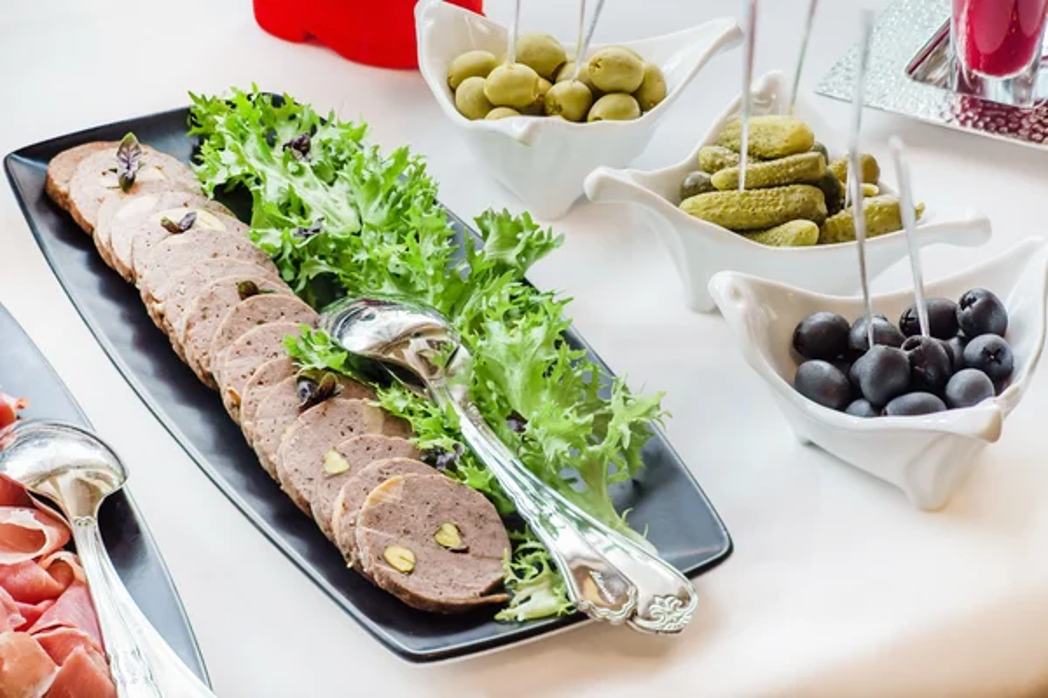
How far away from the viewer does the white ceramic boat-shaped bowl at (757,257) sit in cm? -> approximately 79.0 centimetres
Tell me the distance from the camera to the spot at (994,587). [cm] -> approximately 70.1 centimetres
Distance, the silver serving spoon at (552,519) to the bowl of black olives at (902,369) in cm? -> approximately 13.4 centimetres
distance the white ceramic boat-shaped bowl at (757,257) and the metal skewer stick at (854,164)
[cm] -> approximately 8.6 centimetres
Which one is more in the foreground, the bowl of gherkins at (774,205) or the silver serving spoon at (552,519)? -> the silver serving spoon
